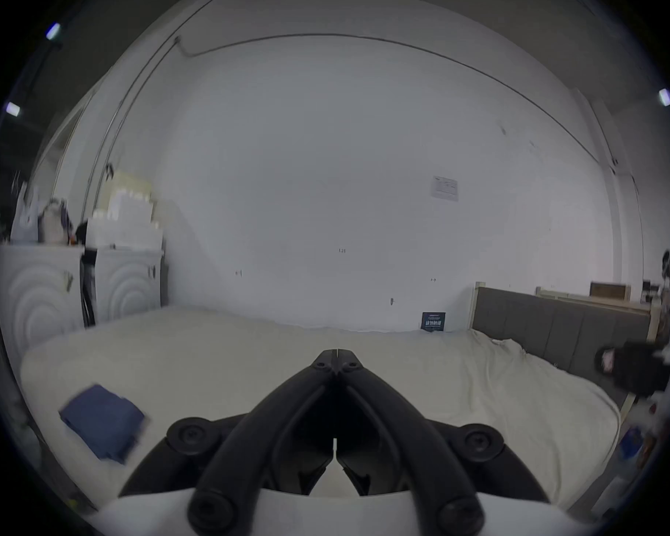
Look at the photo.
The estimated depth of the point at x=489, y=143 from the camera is 123.3 centimetres.
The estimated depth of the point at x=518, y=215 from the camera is 125.4 centimetres.
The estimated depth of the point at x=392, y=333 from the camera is 114.0 centimetres.
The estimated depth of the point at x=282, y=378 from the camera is 58.0 centimetres.
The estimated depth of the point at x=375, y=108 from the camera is 123.5 centimetres.
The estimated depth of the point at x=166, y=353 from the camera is 54.0 centimetres.
